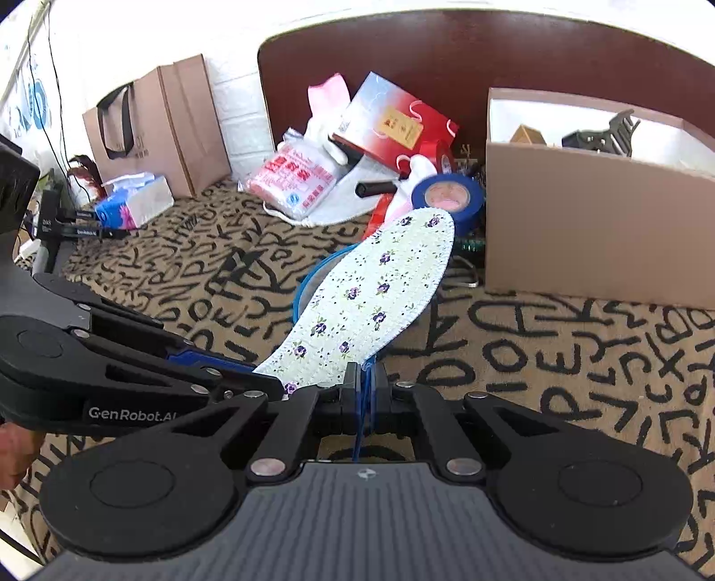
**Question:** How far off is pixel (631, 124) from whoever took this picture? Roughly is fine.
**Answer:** 9 in

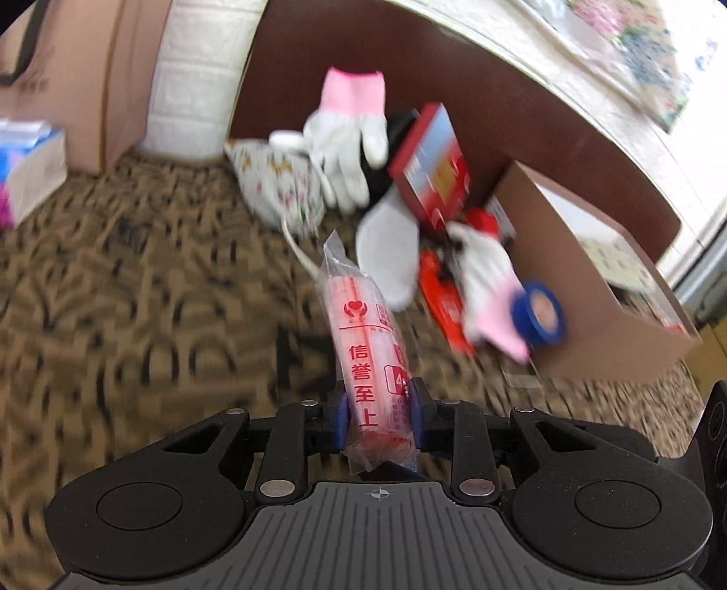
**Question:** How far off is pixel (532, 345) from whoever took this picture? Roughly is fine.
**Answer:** 11 in

